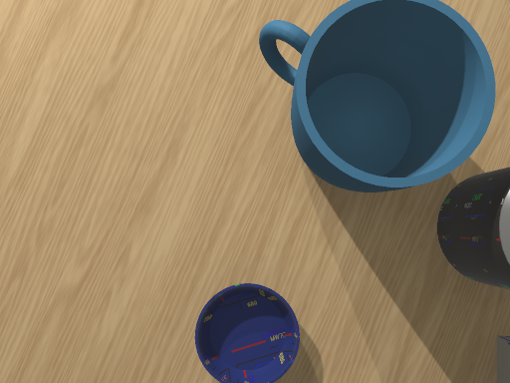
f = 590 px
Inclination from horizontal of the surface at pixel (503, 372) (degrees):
90
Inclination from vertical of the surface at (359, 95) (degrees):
90
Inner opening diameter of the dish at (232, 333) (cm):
6.3
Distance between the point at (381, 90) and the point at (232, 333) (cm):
19.0
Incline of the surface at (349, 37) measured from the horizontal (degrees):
88
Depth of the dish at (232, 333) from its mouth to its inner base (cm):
1.7
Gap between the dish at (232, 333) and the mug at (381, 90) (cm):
7.7
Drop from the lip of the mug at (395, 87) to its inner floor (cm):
11.2
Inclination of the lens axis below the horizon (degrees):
86
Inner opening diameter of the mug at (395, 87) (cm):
8.7
